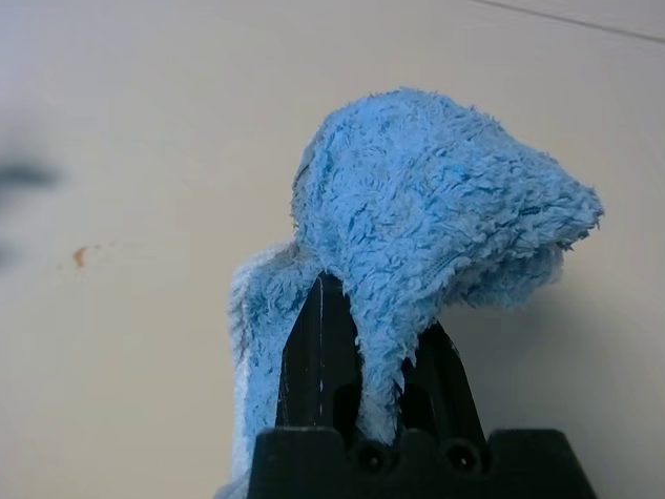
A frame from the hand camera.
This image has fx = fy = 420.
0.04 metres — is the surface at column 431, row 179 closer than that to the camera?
no

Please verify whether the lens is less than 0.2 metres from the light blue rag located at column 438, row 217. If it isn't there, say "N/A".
yes

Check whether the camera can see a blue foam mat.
no

